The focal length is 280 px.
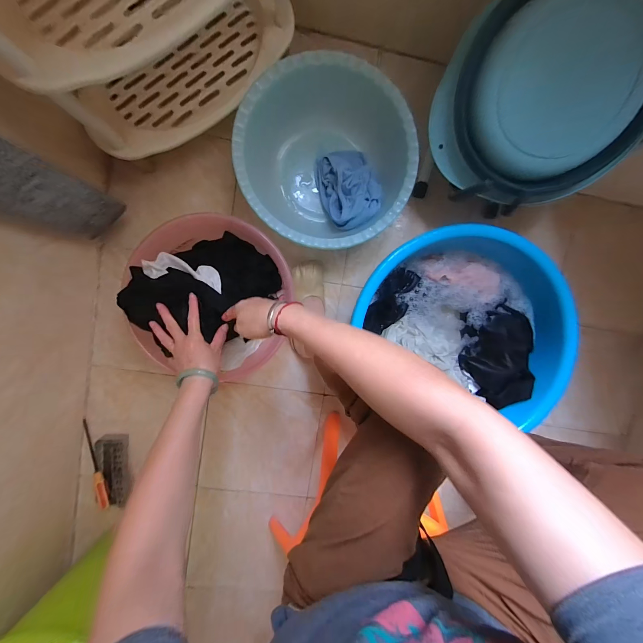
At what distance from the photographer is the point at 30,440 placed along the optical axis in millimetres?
578

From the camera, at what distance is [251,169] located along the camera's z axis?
0.66m

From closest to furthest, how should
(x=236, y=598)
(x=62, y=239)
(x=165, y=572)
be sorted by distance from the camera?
1. (x=165, y=572)
2. (x=62, y=239)
3. (x=236, y=598)

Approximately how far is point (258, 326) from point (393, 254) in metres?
0.34

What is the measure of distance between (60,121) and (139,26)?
0.27 m

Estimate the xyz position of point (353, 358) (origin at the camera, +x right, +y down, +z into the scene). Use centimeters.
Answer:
(3.2, 3.6, 28.1)

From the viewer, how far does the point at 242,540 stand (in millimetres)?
782

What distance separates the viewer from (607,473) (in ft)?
1.36

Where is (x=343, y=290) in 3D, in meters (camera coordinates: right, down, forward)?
(0.057, -0.082, 0.740)

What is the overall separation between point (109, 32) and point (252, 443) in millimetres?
830

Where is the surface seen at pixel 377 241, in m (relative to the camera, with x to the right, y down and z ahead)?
(0.147, -0.212, 0.748)

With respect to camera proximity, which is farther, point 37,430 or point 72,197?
point 37,430

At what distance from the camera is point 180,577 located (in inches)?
11.46

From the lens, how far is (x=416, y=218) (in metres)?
0.74

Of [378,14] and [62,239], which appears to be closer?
[62,239]

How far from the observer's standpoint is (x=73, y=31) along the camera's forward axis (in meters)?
0.40

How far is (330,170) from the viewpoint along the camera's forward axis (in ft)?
2.20

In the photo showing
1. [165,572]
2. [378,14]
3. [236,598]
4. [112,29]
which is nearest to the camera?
[165,572]

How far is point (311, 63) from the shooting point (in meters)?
0.57

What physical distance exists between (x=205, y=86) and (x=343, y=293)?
53.7 centimetres

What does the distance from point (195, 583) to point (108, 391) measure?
589 millimetres

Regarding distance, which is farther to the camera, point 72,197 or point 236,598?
point 236,598

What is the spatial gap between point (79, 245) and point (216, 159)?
14.08 inches
